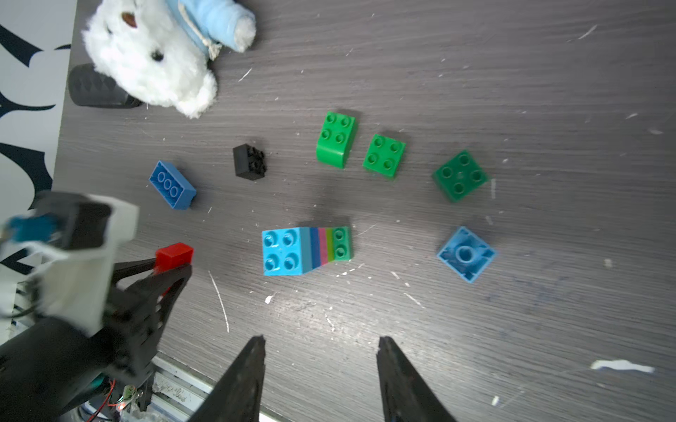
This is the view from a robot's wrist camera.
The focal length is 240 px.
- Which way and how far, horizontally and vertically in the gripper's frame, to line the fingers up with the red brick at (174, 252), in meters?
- 0.166 meters to the left, 0.063 meters down
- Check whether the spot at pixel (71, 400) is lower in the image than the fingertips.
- Yes
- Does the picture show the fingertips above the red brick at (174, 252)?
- No
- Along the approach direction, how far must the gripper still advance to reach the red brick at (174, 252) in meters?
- Approx. 0.148 meters
